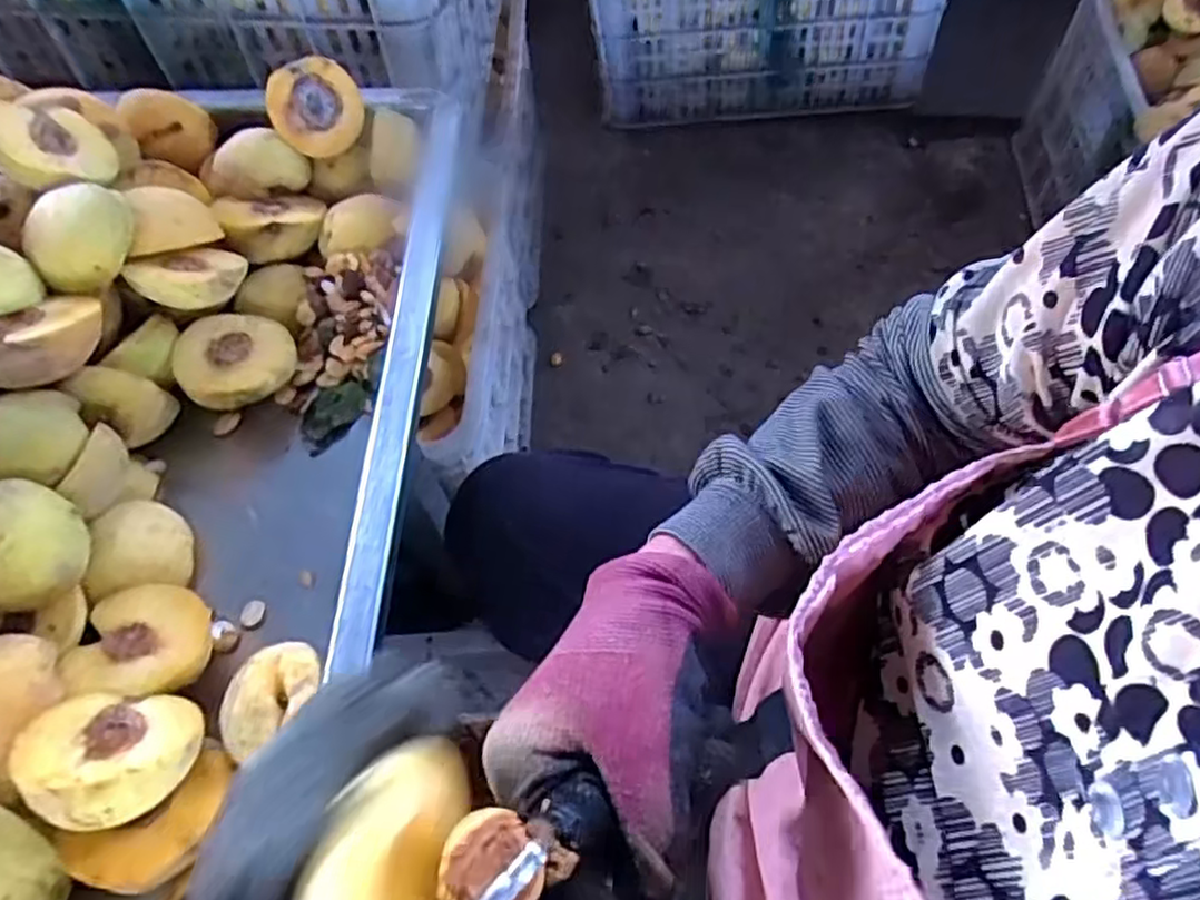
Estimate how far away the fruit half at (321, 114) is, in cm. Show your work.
Endpoints: (316, 55), (316, 160)
True size ≈ 7.6 cm
Size in pixels = 160 − 55 = 105 px
Focal length ≈ 780 px
Depth = focal length × true size / size in pixels = 780 × 7.6 / 105 = 56.5 cm
